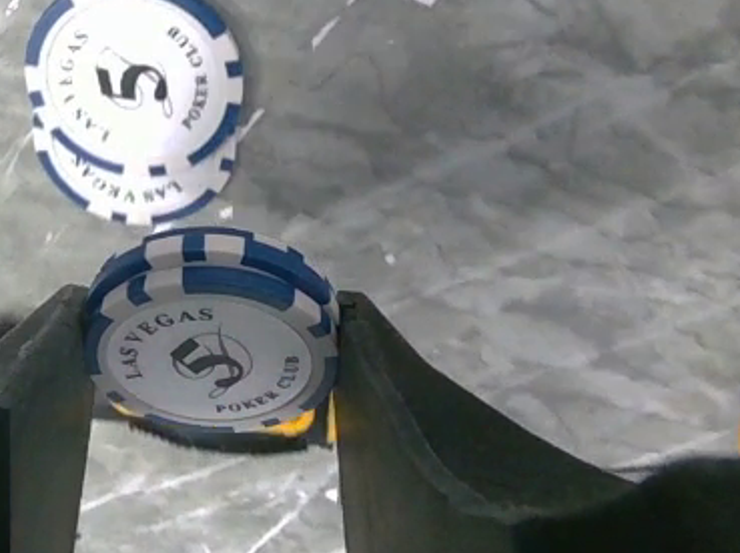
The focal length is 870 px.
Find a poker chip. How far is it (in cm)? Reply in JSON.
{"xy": [135, 69], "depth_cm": 15.8}
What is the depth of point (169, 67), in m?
0.157
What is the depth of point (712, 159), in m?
0.168
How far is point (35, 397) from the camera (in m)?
0.101
